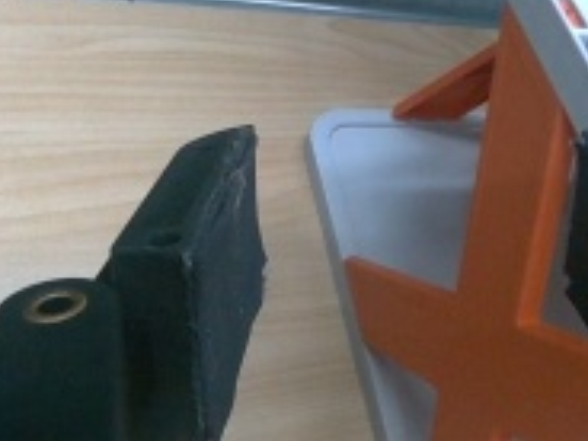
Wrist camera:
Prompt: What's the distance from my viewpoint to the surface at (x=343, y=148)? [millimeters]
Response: 334 mm

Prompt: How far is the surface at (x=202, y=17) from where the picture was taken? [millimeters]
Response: 369 mm

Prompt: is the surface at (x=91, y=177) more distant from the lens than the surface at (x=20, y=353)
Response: Yes

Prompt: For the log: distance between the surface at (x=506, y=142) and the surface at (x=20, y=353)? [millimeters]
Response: 144 mm

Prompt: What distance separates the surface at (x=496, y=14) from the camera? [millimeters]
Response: 1458 mm

